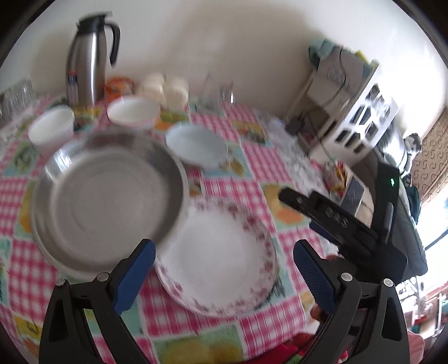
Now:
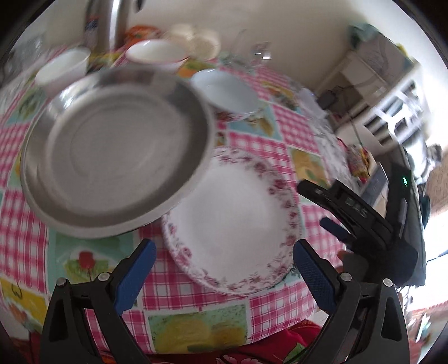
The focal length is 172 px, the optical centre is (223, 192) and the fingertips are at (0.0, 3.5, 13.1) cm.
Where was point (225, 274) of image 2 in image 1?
[213, 301]
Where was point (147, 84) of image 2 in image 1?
[128, 147]
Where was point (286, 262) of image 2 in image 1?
[266, 285]
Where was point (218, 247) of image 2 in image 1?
[204, 280]
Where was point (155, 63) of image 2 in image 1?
[133, 125]
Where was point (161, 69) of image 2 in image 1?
[139, 131]
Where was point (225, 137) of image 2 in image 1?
[201, 186]
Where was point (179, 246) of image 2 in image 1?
[172, 283]
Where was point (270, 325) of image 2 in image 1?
[263, 341]
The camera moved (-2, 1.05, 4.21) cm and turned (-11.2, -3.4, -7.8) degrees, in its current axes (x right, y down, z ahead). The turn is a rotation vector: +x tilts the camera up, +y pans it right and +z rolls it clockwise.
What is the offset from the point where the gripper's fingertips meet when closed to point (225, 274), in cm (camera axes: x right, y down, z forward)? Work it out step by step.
Match in image 1: (213, 301)
Lens distortion: too large to triangulate
Estimated depth ≈ 17.8 cm
Right of the camera ≈ 0.2 cm
Down from the camera ≈ 9.2 cm
From the fingertips = (right, down, depth) - fingertips = (0.2, 9.2, 17.8) - (0.0, 3.5, 13.1) = (0.2, 5.7, 4.7) cm
Would the fingertips close on that exact spot? no
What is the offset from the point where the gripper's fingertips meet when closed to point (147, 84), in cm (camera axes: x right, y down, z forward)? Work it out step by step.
Match in image 1: (128, 147)
Lens distortion: too large to triangulate
Estimated depth ≈ 18.9 cm
Right of the camera ≈ -10.6 cm
Down from the camera ≈ -15.0 cm
From the fingertips = (right, down, depth) - fingertips = (-10.6, -15.0, 18.9) - (0.0, 3.5, 13.1) = (-10.6, -18.5, 5.8) cm
Would the fingertips close on that exact spot? no
